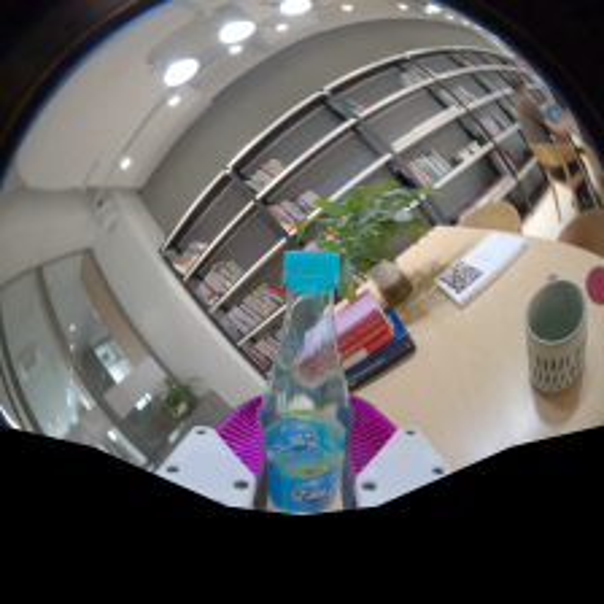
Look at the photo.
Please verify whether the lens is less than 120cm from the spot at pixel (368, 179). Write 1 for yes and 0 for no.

0

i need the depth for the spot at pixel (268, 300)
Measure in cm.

211.0cm.

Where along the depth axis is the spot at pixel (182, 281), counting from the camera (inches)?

82.5in.

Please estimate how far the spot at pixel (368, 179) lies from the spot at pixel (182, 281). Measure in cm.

198.2cm.

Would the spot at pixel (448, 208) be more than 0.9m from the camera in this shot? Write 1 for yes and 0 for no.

1

